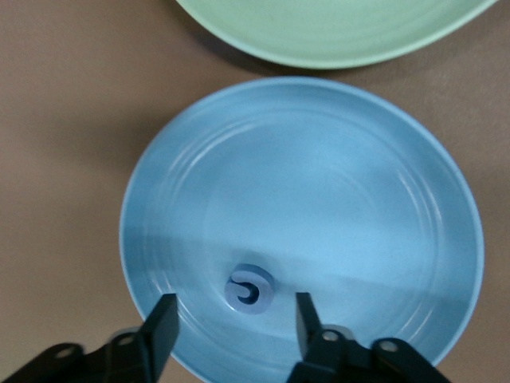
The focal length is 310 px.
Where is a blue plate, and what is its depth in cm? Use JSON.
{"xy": [383, 199], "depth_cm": 17.9}
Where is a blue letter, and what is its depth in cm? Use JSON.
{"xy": [249, 288], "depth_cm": 19.8}
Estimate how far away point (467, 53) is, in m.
0.16
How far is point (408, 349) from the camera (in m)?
0.10
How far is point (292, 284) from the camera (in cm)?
20.3
